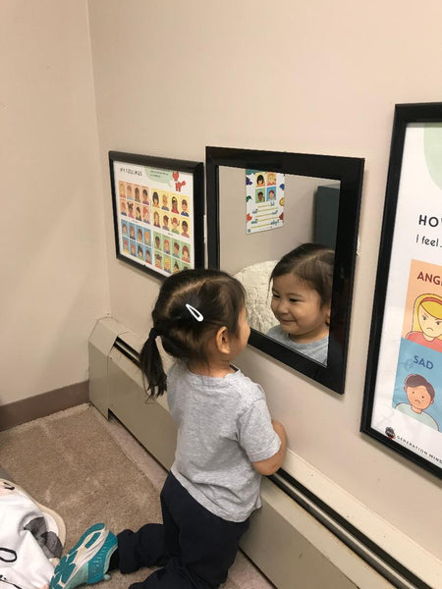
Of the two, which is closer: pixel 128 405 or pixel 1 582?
pixel 1 582

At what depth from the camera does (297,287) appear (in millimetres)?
1158

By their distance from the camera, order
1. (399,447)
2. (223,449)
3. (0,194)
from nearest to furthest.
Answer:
(399,447)
(223,449)
(0,194)

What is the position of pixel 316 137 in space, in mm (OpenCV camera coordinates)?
(197, -323, 1024)

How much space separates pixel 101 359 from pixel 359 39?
5.02ft

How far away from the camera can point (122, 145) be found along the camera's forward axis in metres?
1.78

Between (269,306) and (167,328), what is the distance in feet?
0.90

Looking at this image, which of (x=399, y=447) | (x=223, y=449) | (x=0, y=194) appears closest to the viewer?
(x=399, y=447)

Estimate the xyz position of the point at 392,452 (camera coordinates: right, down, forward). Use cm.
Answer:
(35, 32, 103)

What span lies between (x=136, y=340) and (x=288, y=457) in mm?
855

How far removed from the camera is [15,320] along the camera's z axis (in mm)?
1937

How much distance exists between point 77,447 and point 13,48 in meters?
1.45

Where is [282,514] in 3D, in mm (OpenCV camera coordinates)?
(150, 539, 1216)

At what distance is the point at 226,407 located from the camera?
1165mm

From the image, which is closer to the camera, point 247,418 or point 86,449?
point 247,418

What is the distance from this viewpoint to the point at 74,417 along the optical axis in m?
2.10

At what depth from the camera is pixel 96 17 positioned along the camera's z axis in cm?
175

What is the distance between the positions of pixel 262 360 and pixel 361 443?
35 cm

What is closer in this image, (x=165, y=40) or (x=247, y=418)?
(x=247, y=418)

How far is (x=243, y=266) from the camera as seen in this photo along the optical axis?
1315 millimetres

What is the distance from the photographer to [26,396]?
6.70 ft

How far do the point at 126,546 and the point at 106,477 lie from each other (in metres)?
0.37

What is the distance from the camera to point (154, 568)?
4.70 ft
